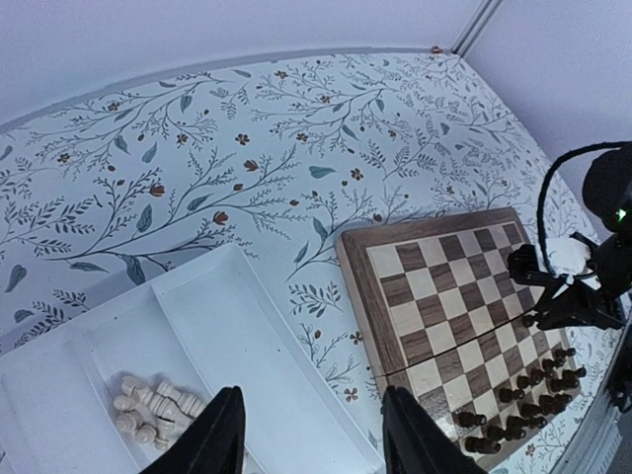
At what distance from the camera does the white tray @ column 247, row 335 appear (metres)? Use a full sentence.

Seen from the camera, the white tray @ column 247, row 335 lies at a depth of 0.280 m.

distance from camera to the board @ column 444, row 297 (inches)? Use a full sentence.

The board @ column 444, row 297 is at a depth of 12.8 in.

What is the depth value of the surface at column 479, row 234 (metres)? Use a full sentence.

Seen from the camera, the surface at column 479, row 234 lies at a depth of 0.383 m.

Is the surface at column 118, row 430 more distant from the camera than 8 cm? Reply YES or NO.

YES.

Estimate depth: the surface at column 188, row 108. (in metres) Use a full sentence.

Looking through the camera, the surface at column 188, row 108 is about 0.377 m away.

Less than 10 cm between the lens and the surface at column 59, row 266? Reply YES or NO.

NO.

